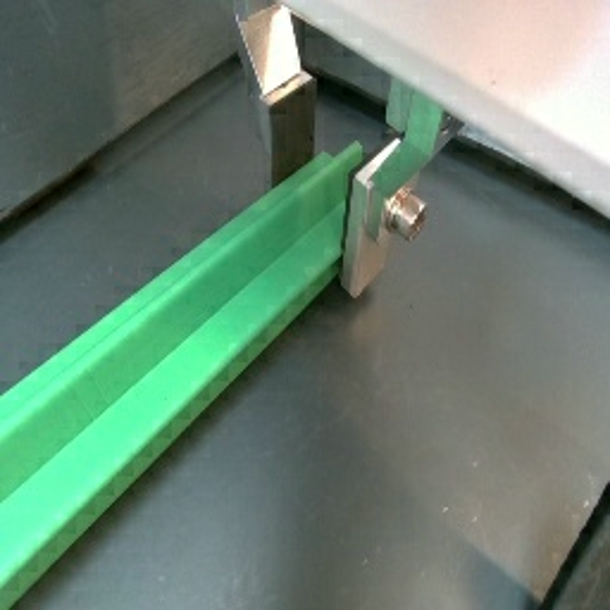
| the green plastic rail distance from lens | 10.4 centimetres |
